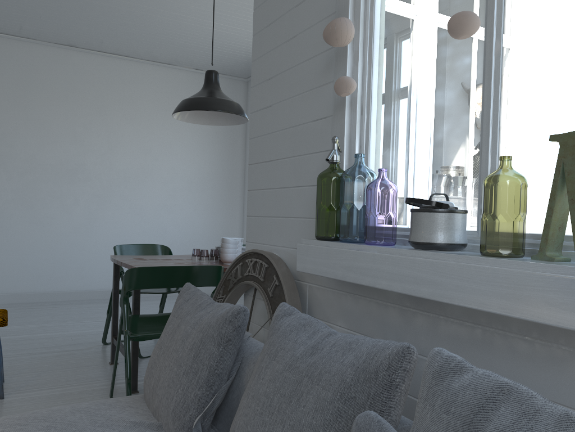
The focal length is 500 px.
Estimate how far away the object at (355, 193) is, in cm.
187.2
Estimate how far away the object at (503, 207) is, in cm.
132.7
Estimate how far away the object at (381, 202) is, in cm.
174.6
